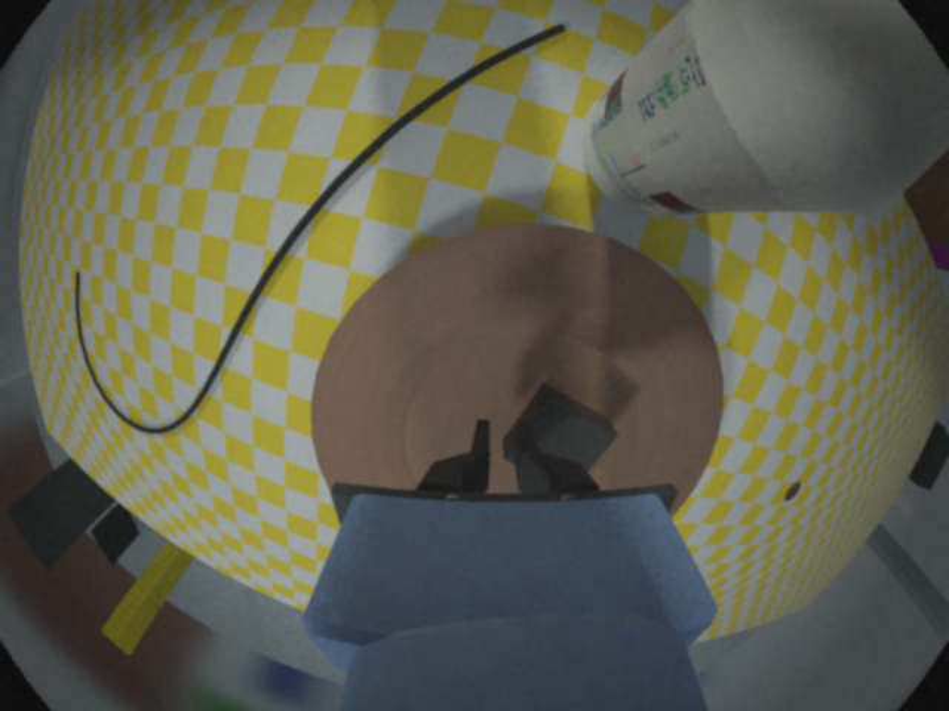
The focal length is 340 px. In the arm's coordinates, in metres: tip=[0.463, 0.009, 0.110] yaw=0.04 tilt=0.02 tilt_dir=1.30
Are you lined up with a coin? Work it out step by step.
Coin: pixel (792, 491)
Where the gripper would land: (499, 415)
Gap right in the image ≈ 0.268 m
Gap up in the image ≈ -0.091 m
Image right, in the arm's axes = (cos(yaw), sin(yaw)) = (cos(0.04), sin(0.04)) = (0.999, 0.040)
Image up, in the arm's axes = (-sin(yaw), cos(yaw)) = (-0.040, 0.999)
Move = gap right · image right + gap up · image up = 0.268 · (0.999, 0.040) + (-0.091) · (-0.040, 0.999) = (0.271, -0.080) m
New position = tip + move = (0.463, 0.009) + (0.271, -0.080) = (0.734, -0.071) m
Length of the move = √(0.271² + (-0.080)²) = 0.283 m
Lined up (within 0.02 m)? 0.283 ≥ 0.02, so no
